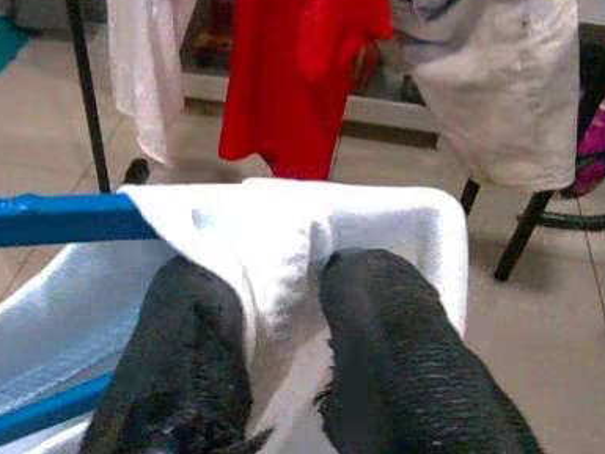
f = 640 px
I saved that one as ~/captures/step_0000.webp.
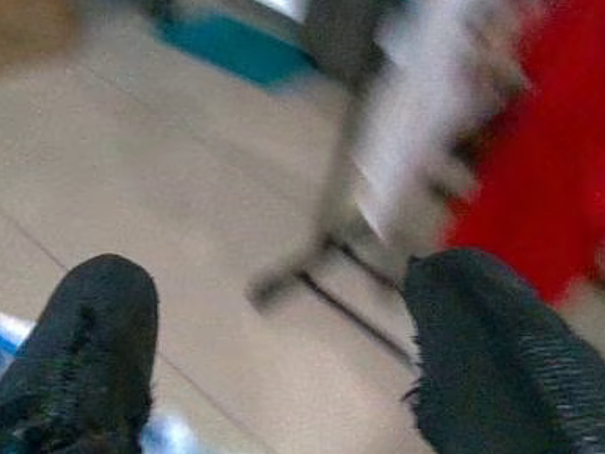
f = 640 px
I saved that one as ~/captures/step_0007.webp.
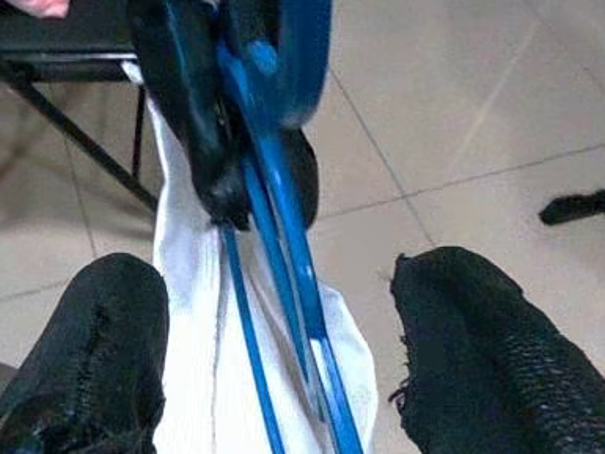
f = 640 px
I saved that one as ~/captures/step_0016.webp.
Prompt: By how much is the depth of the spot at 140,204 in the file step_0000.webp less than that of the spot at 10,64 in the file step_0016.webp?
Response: 26.1 inches

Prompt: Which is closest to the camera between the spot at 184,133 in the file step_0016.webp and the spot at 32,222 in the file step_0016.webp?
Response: The spot at 184,133 in the file step_0016.webp

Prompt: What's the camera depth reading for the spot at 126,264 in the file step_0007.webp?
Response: 3.8 inches

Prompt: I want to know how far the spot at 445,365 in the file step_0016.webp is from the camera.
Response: 3.2 inches

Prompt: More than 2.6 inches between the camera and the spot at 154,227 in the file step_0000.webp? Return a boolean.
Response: True

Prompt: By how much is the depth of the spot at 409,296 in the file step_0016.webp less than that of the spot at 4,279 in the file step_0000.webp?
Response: 38.9 inches

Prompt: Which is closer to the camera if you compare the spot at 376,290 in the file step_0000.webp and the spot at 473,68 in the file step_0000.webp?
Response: The spot at 376,290 in the file step_0000.webp

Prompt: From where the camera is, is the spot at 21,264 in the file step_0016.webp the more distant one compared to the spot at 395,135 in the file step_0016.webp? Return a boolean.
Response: False

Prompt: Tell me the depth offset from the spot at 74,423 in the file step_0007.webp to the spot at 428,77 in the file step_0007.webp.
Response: 33.2 inches

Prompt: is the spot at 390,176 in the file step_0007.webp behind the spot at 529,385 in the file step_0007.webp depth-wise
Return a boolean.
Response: True

